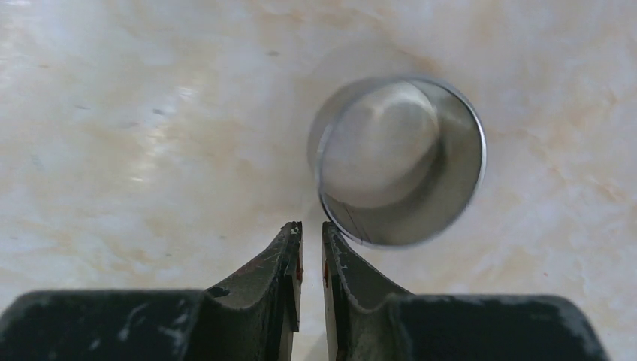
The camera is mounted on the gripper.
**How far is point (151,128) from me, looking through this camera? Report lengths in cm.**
Looks like 13.8 centimetres.

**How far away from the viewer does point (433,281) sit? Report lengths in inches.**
Around 7.7 inches.

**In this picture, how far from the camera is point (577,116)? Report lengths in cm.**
I'd say 16.8 centimetres.

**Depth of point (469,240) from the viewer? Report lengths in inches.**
Depth: 7.4 inches.

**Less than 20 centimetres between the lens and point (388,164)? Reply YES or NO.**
YES

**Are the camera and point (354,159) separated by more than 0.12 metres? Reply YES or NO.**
YES

